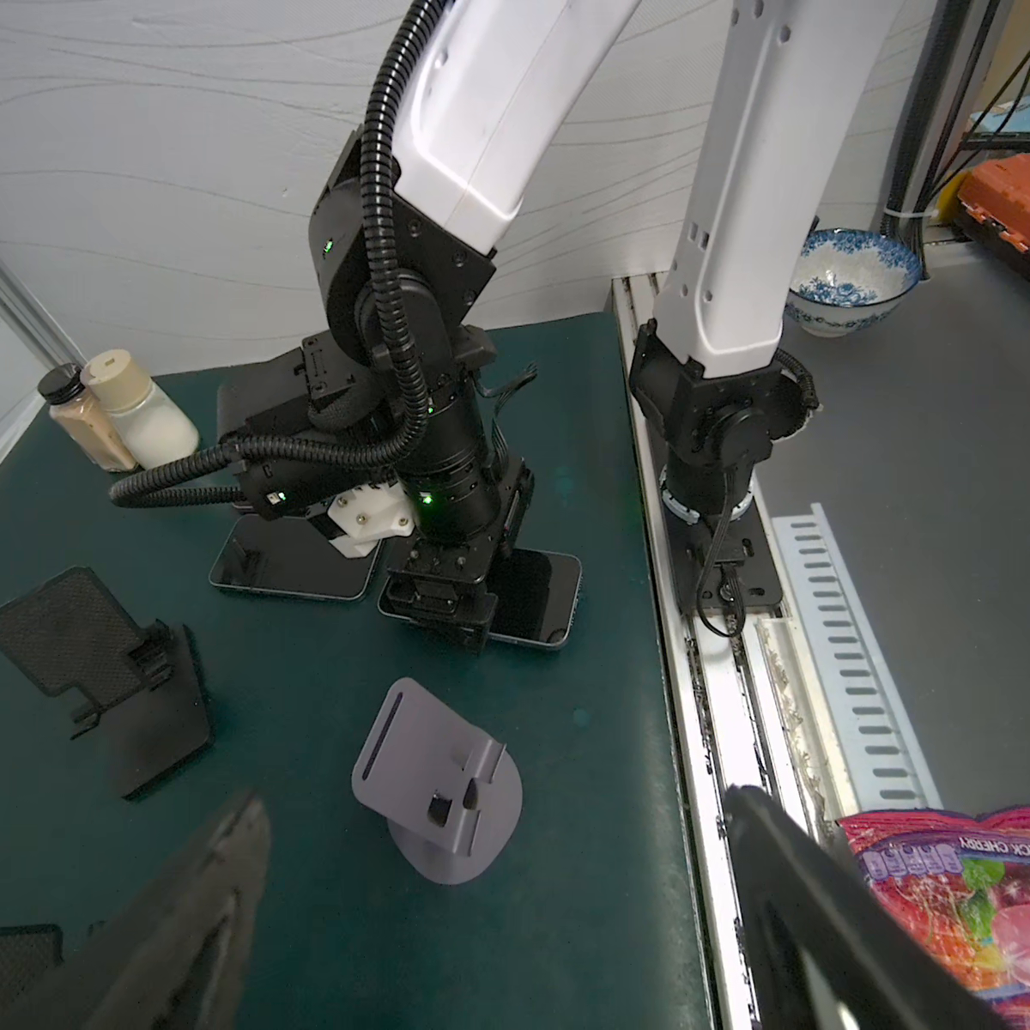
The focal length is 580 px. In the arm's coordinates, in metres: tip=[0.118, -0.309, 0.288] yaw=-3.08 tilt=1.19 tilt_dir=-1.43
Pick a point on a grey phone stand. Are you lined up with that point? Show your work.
Grey phone stand: at (433, 774)
Spot straight below the gripper: (587, 968)
Offset right in the image ≈ -0.068 m
Offset up in the image ≈ 0.073 m
Image right, in the arm's axes = (cos(yaw), sin(yaw)) = (cos(-3.08), sin(-3.08)) = (-0.998, -0.062)
Image up, in the arm's axes = (-sin(yaw), cos(yaw)) = (0.062, -0.998)
Move = offset right × image right + offset up × image up = -0.068 × (-0.998, -0.062) + 0.073 × (0.062, -0.998) = (0.072, -0.069) m
New position = tip + move = (0.118, -0.309) + (0.072, -0.069) = (0.190, -0.378) m
Length of the move = √(0.072² + (-0.069)²) = 0.100 m
Lined up (within 0.02 m)? 0.100 ≥ 0.02, so no
